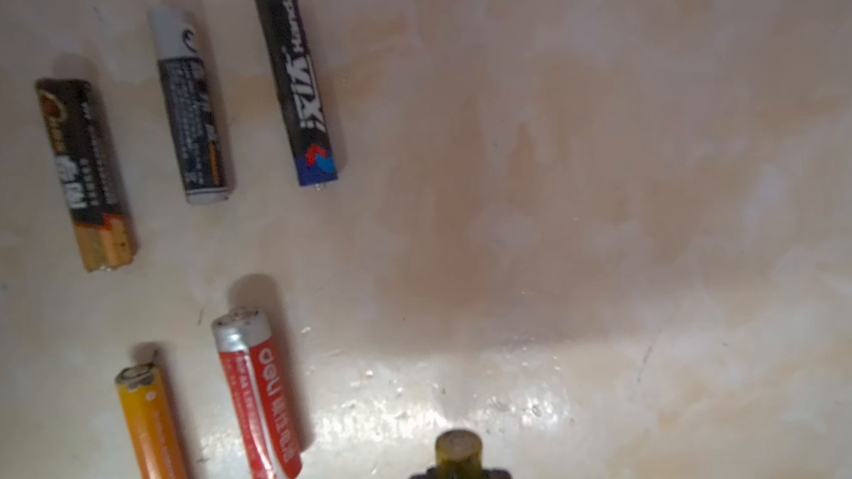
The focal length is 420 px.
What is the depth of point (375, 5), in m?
0.108
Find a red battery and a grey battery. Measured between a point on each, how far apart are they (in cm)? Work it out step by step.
Red battery: pixel (247, 346), depth: about 11.4 cm
Grey battery: pixel (175, 39), depth: about 10.0 cm
Difference in the image plane: about 7.1 cm
Depth difference = 11.4 - 10.0 = 1.4 cm
Distance = sqrt(difference in the image plane^2 + depth difference^2) = sqrt(7.1^2 + 1.4^2) = 7.2 cm
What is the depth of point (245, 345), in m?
0.113
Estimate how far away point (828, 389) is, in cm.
13.9
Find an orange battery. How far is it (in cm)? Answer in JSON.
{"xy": [142, 386], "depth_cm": 11.8}
